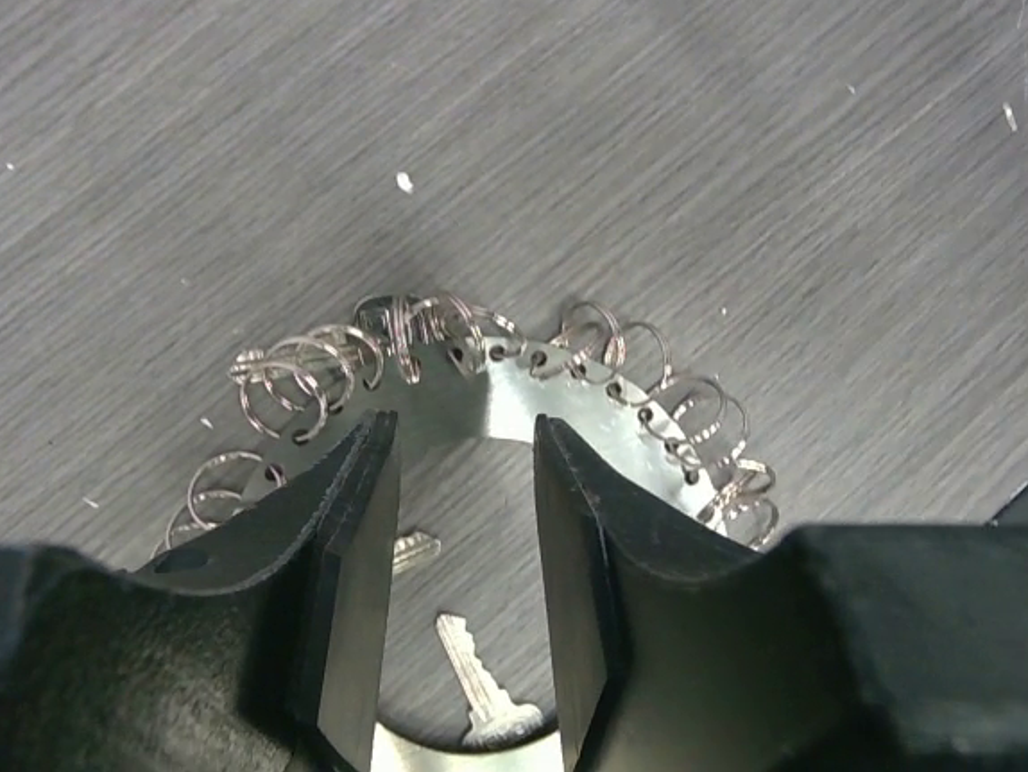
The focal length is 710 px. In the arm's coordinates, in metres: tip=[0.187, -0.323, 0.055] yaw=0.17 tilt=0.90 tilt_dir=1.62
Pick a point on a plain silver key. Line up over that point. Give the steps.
Plain silver key: pixel (502, 720)
Where the gripper would land: (444, 418)
Offset right in the picture: about 0.017 m
Offset up in the picture: about -0.085 m
Picture right, in the arm's axes = (cos(yaw), sin(yaw)) = (cos(0.17), sin(0.17)) = (0.986, 0.169)
Picture up, in the arm's axes = (-sin(yaw), cos(yaw)) = (-0.169, 0.986)
Move = offset right * picture right + offset up * picture up = 0.017 * (0.986, 0.169) + (-0.085) * (-0.169, 0.986) = (0.031, -0.081) m
New position = tip + move = (0.187, -0.323) + (0.031, -0.081) = (0.218, -0.404) m
Distance to move = sqrt(0.031^2 + (-0.081)^2) = 0.087 m
Lined up already (within 0.02 m)? 0.087 >= 0.02, so no
